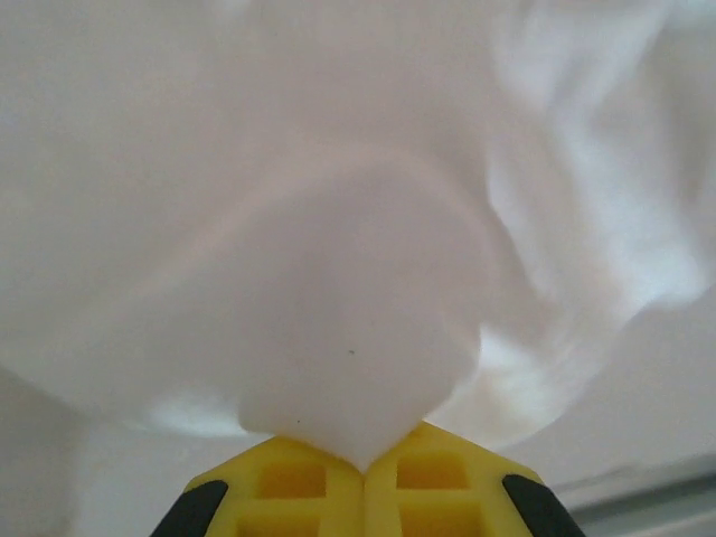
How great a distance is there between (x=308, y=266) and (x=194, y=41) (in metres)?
0.07

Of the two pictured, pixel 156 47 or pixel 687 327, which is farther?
pixel 687 327

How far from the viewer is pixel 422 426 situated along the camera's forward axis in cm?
8.1

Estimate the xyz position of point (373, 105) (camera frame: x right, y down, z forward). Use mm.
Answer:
(4, -49, 132)

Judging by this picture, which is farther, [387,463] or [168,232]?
[168,232]

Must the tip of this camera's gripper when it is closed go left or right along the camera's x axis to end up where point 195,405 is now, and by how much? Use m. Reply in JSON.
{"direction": "left", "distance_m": 0.051}

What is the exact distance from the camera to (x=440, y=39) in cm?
13.2

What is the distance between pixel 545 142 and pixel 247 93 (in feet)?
0.30

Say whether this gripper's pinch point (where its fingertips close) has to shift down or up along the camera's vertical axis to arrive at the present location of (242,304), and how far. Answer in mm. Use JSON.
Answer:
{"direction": "up", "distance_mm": 24}

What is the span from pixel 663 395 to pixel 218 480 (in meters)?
0.16

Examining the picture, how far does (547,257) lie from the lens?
14.2cm

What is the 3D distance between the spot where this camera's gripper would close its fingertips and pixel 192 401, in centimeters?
6.6

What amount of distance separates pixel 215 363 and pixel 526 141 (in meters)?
0.12

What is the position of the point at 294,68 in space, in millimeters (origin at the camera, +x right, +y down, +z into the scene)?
(-19, -59, 129)

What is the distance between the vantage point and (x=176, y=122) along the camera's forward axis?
127 millimetres

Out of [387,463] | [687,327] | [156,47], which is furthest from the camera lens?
[687,327]

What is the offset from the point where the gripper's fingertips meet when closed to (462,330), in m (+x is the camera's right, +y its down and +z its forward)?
(0.031, -0.015, 0.044)

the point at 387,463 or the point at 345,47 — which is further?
the point at 345,47

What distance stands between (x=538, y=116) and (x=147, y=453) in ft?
0.53

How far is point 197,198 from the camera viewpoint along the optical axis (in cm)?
13.0

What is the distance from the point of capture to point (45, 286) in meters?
0.13

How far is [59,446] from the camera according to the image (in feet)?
0.43

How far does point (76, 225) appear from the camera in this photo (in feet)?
0.42

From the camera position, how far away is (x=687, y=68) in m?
0.14

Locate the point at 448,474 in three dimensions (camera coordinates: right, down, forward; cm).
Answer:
(1.5, 3.4, 7.2)

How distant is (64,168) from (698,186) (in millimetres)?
201

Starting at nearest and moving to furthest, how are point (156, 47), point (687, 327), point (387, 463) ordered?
point (387, 463)
point (156, 47)
point (687, 327)
